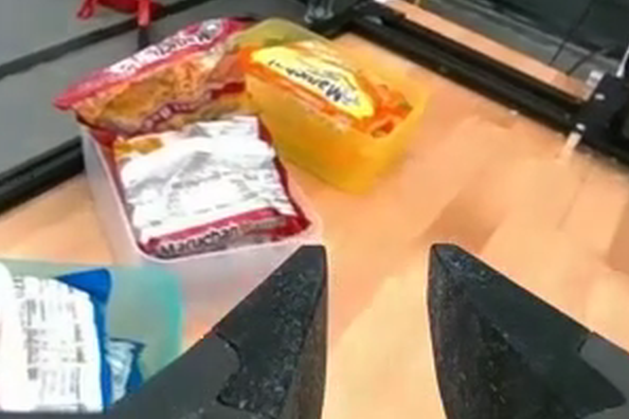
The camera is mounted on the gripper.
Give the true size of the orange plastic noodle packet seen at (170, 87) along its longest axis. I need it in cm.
Looks like 12.3 cm.
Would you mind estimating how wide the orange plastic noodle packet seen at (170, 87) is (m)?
Close to 0.057 m.
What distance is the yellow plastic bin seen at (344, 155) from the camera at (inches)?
23.0 in, roughly.
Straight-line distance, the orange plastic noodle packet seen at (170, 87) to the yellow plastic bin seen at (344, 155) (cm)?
The distance is about 17.6 cm.
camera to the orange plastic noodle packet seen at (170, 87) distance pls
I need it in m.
I'd estimate 0.469 m.
